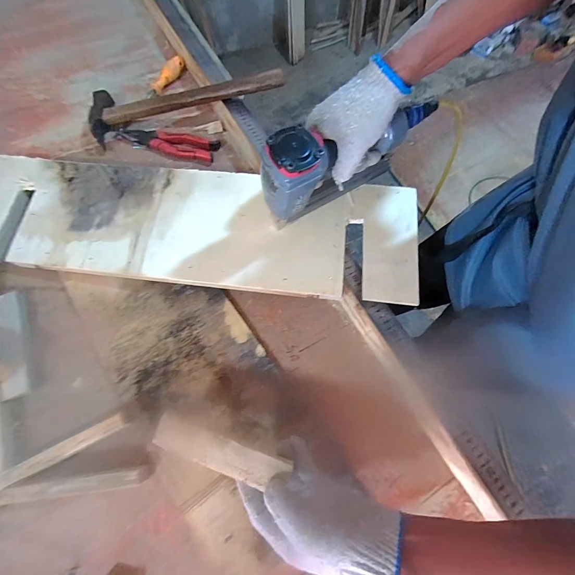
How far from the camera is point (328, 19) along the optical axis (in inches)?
69.78

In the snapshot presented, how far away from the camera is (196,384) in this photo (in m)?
0.421

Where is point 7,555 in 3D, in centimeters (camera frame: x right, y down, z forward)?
(-33.2, 31.8, 34.9)

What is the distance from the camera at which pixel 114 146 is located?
59.4 cm

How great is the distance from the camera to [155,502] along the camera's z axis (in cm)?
37.8

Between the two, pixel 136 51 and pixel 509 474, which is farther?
pixel 136 51

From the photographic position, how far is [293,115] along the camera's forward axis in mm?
1746

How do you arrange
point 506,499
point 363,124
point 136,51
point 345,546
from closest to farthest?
1. point 345,546
2. point 363,124
3. point 506,499
4. point 136,51

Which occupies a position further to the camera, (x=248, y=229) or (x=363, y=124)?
(x=248, y=229)

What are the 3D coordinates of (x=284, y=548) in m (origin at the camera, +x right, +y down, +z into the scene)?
(-0.003, 0.254, 0.286)

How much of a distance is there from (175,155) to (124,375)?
414 mm

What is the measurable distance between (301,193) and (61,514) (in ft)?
1.632

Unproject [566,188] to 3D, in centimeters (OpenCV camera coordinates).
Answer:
(23.2, -8.2, 24.4)

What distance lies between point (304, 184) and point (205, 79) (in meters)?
0.482

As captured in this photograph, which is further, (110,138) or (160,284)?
(110,138)

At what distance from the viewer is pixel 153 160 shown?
1.905ft

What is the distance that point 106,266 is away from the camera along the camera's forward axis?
45.0 centimetres

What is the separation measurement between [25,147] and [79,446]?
594 mm

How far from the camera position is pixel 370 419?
422 mm

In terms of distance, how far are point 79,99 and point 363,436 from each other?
2.859ft

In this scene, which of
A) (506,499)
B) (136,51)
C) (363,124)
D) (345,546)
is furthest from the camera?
(136,51)

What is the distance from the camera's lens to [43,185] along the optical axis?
504 mm

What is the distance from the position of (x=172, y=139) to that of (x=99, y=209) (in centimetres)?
21.1
